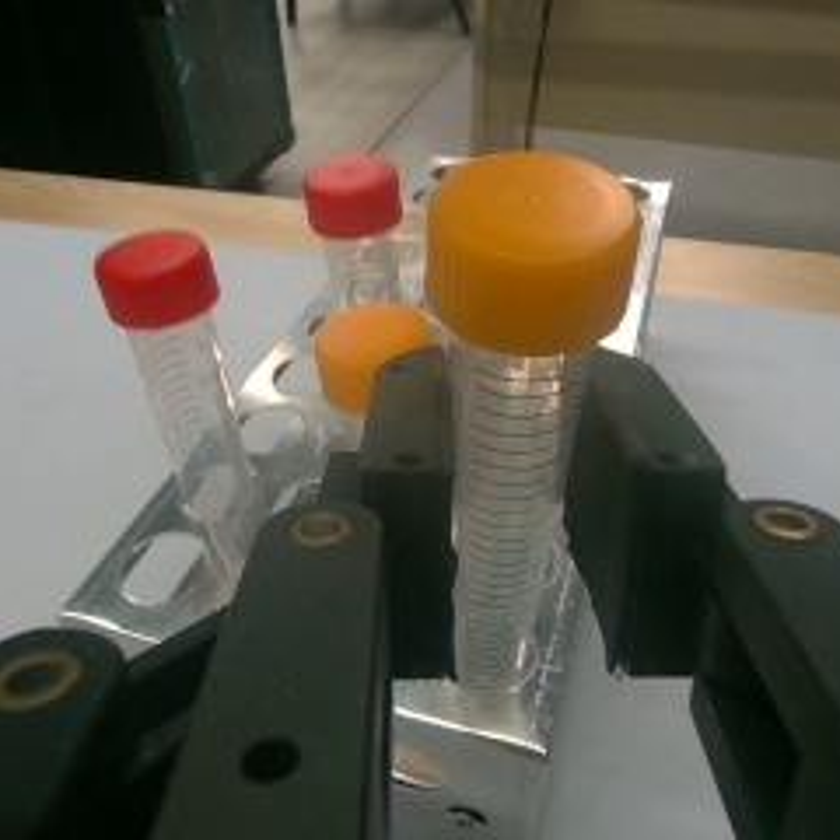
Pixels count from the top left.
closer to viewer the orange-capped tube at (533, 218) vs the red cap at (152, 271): The orange-capped tube.
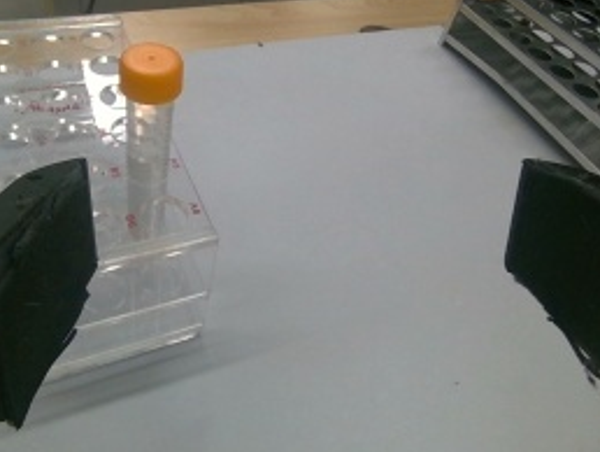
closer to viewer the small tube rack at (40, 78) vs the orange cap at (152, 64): The orange cap.
